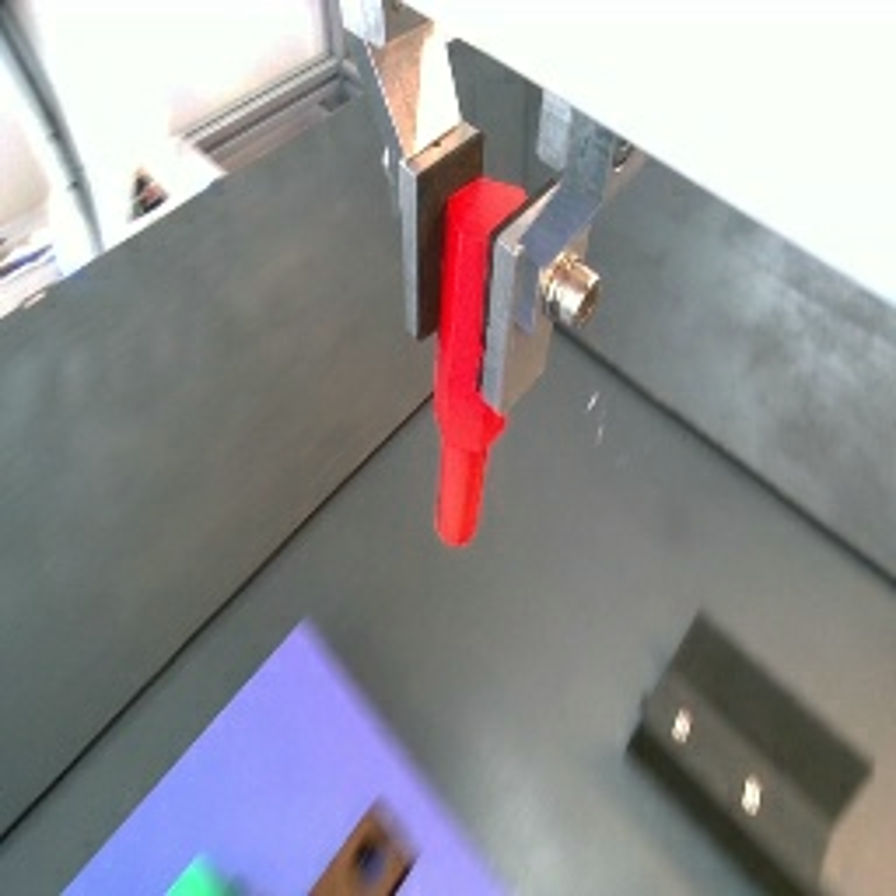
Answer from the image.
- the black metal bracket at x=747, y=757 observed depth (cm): 37.0
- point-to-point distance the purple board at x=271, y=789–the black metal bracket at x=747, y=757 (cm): 31.2
